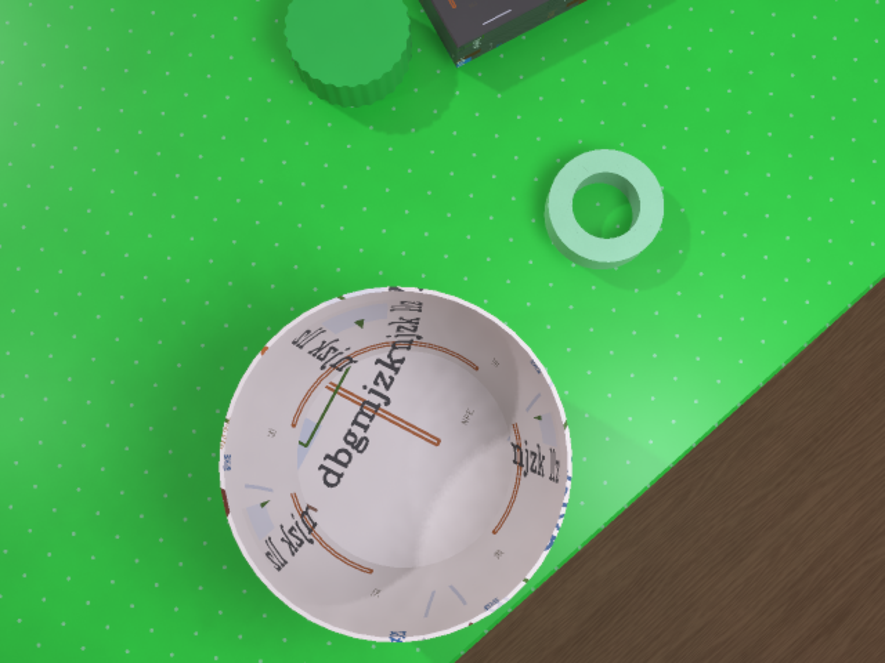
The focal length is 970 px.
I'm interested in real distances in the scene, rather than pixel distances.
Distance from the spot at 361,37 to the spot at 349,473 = 20.4 centimeters
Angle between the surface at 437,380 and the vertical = 90°
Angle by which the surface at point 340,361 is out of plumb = 23°
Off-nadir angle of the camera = 7°
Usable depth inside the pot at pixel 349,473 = 8.5 centimeters
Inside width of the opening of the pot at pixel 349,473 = 13.1 centimeters
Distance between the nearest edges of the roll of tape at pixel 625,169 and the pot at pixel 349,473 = 6.4 centimeters
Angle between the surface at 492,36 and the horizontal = 89°
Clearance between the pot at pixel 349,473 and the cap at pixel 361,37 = 11.1 centimeters
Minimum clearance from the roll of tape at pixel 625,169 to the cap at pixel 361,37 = 9.1 centimeters
